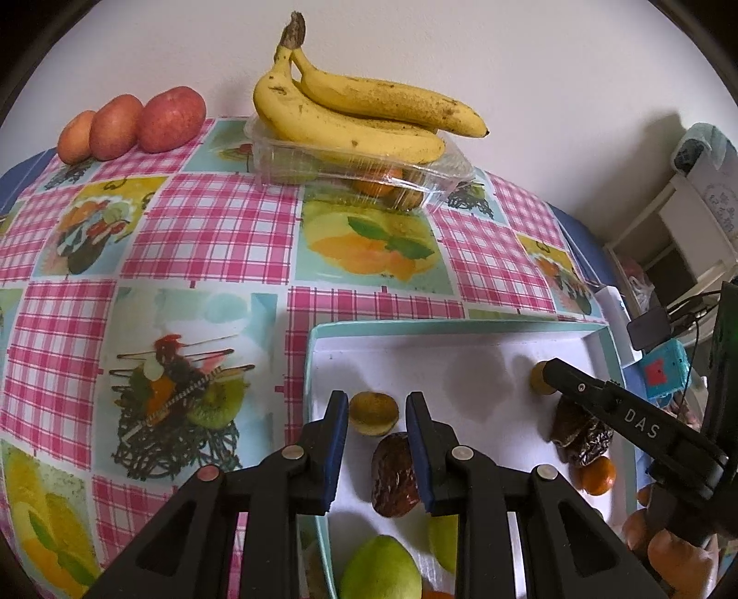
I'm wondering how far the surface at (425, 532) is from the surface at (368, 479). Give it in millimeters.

49 mm

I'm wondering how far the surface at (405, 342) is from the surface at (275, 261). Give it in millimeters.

97 mm

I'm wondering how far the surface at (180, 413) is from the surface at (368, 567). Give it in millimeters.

122 mm

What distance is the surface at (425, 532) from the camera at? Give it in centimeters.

12.7 cm

